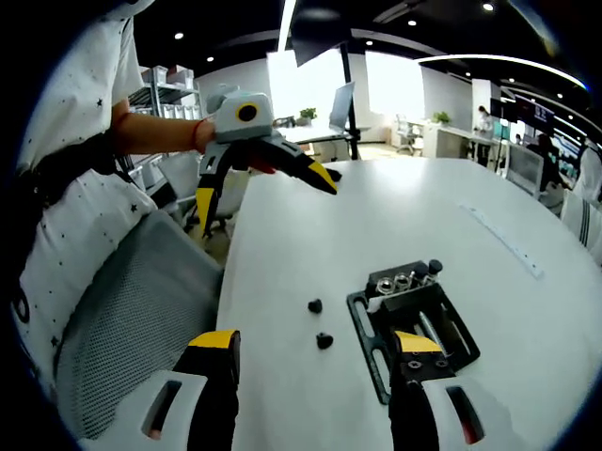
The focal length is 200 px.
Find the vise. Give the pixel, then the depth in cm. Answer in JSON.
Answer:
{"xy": [413, 314], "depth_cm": 18.7}

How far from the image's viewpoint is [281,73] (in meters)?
2.989

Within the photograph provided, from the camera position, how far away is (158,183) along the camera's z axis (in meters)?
1.378

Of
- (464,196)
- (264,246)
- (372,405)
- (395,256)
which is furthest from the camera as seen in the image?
(464,196)

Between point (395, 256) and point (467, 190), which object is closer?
point (395, 256)

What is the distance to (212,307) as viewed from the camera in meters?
0.279

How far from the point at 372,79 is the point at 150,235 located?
5082 millimetres

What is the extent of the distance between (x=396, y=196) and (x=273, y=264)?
1.171ft

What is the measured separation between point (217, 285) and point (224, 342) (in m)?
0.218

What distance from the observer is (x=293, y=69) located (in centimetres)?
296.7

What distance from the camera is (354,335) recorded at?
211 mm

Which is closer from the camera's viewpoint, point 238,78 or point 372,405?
point 372,405

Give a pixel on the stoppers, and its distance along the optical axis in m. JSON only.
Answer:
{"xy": [316, 304], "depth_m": 0.240}

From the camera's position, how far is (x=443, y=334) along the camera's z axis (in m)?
0.161

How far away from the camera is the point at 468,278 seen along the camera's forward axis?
0.243 m

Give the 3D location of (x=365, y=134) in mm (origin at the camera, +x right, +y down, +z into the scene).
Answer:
(1315, -2523, 4182)

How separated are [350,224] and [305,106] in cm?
410.8

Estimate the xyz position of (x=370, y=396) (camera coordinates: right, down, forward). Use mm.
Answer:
(60, 159, 149)

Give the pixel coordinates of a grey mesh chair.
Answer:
(133, 319)

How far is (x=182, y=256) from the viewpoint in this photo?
10.59 inches
